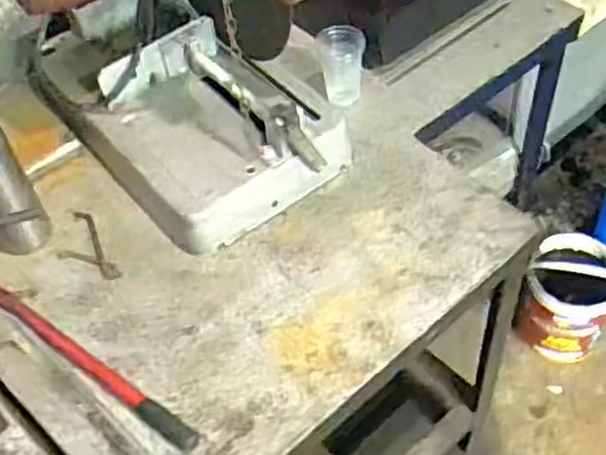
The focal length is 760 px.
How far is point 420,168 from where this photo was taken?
103.4 cm

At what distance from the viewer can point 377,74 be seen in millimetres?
1147

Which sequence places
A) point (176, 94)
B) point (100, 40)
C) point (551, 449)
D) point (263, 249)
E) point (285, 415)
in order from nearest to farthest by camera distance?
point (285, 415)
point (263, 249)
point (176, 94)
point (100, 40)
point (551, 449)

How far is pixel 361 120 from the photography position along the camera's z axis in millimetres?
1088

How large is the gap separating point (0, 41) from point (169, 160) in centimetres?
43.1

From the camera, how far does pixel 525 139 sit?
1490mm

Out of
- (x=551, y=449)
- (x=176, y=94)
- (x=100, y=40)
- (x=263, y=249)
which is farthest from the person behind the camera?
(x=551, y=449)

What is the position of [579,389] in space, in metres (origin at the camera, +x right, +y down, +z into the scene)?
(0.586, 0.344, 1.601)

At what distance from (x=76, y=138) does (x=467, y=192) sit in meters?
0.553

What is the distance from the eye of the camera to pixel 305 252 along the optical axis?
37.47 inches

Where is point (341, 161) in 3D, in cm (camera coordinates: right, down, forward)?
(5.2, -9.0, 103.0)

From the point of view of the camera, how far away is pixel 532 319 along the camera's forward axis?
62.57 inches

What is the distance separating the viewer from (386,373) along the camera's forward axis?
84.5cm

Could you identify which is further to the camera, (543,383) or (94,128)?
(543,383)

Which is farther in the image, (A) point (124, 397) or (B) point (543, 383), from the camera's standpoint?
(B) point (543, 383)

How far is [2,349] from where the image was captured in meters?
0.845

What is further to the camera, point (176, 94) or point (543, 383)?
point (543, 383)

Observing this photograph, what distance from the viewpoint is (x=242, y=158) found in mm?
984

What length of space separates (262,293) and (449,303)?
22.3 centimetres

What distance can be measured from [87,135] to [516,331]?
0.999 meters

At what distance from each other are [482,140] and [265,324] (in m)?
0.739

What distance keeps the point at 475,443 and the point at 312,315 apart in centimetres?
72.9

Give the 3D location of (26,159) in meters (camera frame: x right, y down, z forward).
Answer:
(-0.391, -0.097, 1.075)
